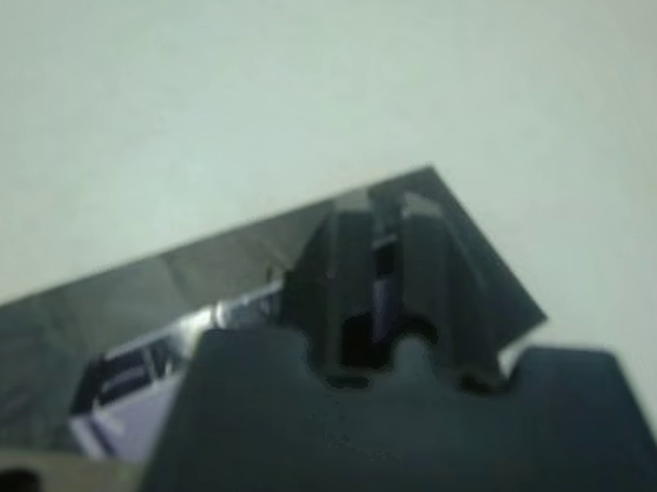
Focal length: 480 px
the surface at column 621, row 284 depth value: 6 inches
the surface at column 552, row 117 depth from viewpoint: 8 inches
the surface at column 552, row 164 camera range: 7 inches
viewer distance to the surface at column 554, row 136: 7 inches
